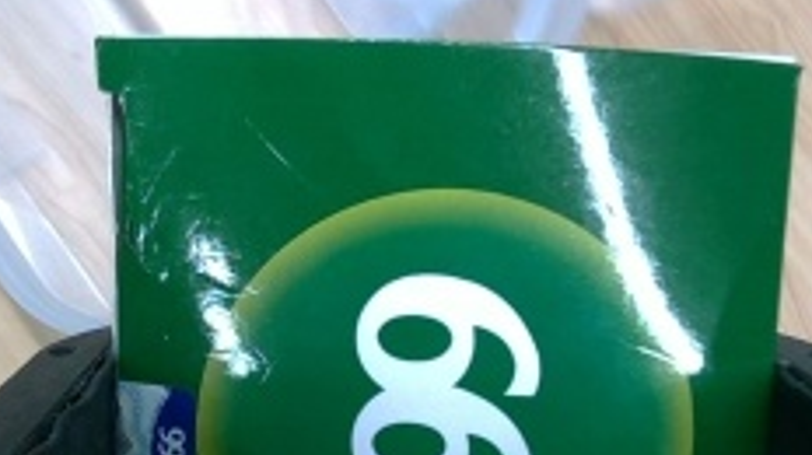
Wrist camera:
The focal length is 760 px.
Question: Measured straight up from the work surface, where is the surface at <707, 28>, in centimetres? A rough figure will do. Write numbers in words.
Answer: zero centimetres

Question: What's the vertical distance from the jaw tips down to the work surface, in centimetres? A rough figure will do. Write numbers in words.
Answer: nineteen centimetres

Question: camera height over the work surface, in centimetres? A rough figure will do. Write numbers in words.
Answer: thirty centimetres

